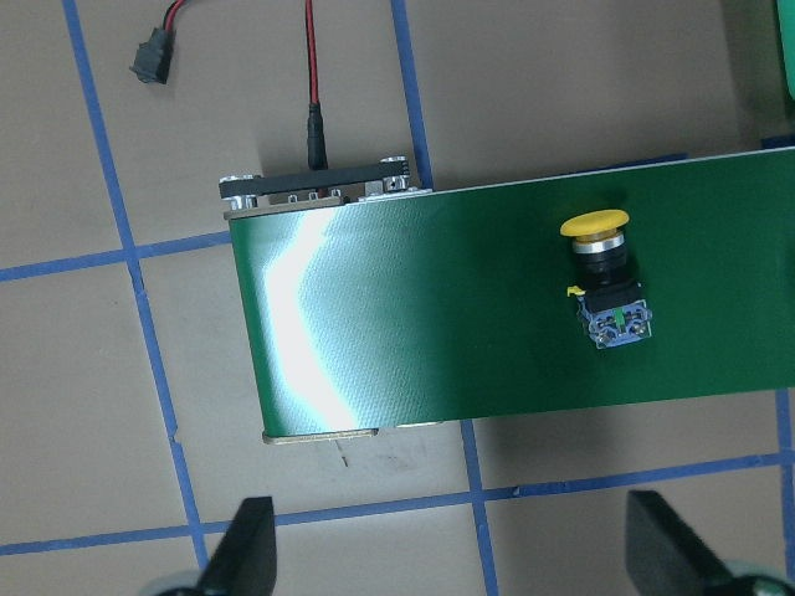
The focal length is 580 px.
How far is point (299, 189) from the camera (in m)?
0.38
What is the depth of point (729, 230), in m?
0.35
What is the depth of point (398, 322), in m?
0.38
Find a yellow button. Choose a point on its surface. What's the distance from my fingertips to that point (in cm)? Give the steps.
Where the fingertips would meet: at (445, 506), depth ≈ 16.0 cm
Yellow button: at (594, 222), depth ≈ 34.7 cm
Forward = object depth - fingertip depth = 34.7 - 16.0 = 18.7 cm
Right of the fingertips ≈ 10.4 cm
Down from the fingertips ≈ -10.4 cm
Straight-line distance = √(forward² + right² + down²) = √(18.7² + 10.4² + (-10.4)²) = 23.8 cm
